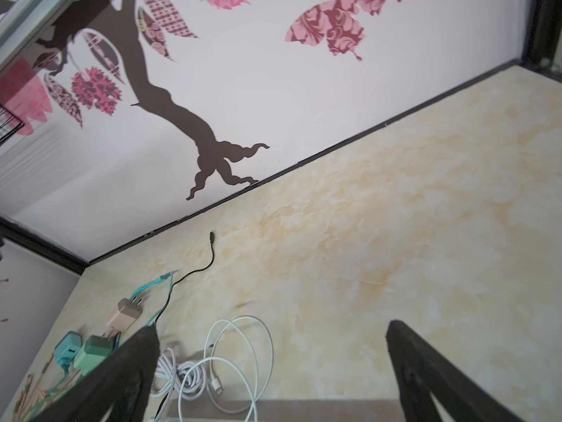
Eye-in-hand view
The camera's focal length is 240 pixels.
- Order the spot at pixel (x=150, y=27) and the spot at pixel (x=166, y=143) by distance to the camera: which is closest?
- the spot at pixel (x=150, y=27)
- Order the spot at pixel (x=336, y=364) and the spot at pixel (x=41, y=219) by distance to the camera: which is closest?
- the spot at pixel (x=336, y=364)
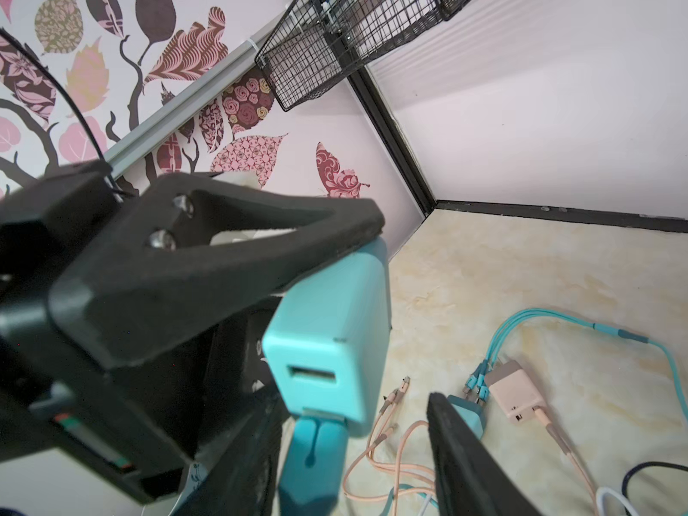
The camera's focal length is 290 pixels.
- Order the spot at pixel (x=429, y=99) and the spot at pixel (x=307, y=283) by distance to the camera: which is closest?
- the spot at pixel (x=307, y=283)
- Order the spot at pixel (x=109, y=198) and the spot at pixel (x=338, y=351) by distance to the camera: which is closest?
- the spot at pixel (x=338, y=351)
